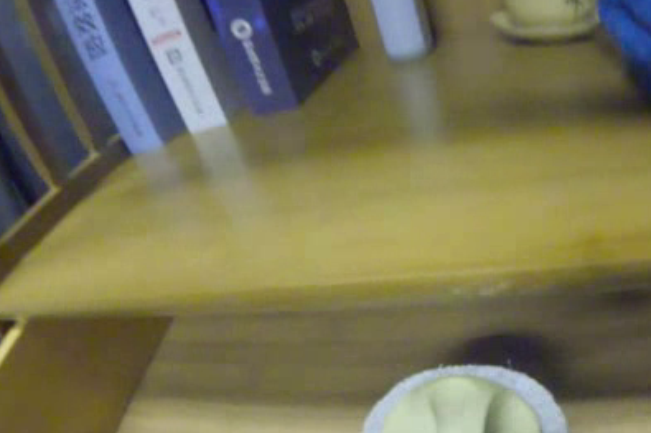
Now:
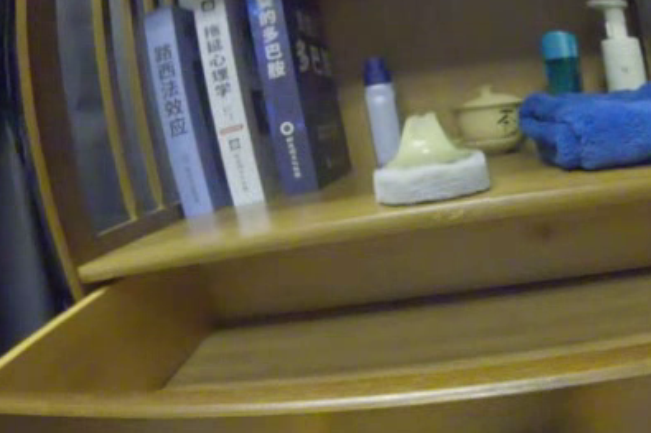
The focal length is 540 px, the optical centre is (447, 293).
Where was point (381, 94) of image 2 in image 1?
out of view
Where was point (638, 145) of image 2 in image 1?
out of view
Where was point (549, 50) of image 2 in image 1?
out of view
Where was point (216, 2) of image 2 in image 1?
out of view
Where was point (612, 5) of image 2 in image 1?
out of view
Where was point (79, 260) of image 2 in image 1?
out of view
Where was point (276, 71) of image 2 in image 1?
out of view
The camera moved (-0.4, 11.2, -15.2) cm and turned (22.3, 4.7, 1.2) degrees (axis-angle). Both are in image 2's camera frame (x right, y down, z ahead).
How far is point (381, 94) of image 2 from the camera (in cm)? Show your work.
Same point in image 1: out of view, so can't triangulate
Depth by eye ≈ 51.1 cm
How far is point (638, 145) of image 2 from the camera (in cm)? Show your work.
Same point in image 1: out of view, so can't triangulate
Depth by eye ≈ 33.3 cm
